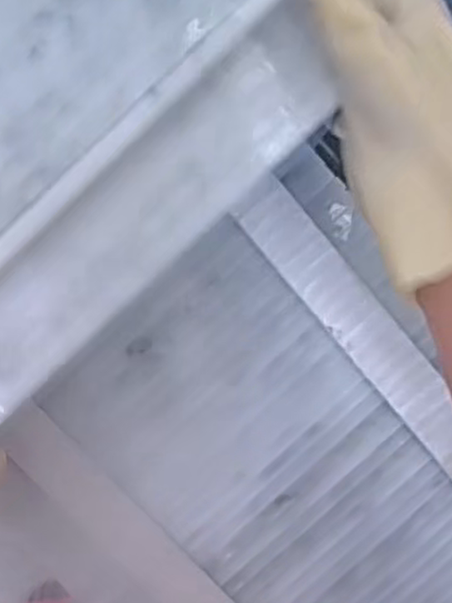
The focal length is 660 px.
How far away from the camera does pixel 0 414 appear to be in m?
0.290

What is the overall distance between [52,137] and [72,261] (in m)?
0.057

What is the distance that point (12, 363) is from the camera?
295mm

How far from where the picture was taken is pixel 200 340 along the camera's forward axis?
1.405ft

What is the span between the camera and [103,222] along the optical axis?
31.6cm

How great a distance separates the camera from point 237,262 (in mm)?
437

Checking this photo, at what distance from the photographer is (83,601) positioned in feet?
1.285

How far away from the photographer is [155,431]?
1.368 ft

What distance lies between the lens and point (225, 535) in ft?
1.365

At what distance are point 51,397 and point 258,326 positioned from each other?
0.140 meters

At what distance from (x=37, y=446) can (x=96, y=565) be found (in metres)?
0.087

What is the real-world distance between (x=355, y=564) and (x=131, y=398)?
0.186 m

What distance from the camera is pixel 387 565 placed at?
17.40 inches

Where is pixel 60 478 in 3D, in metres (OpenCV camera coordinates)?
(-0.104, 0.111, 0.394)

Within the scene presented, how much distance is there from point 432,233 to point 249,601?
25.1 centimetres

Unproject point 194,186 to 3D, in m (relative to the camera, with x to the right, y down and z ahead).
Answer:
(-0.017, -0.051, 0.331)

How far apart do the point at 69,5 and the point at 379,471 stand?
323mm

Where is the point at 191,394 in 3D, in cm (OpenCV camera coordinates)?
(-2.3, 6.1, 42.5)
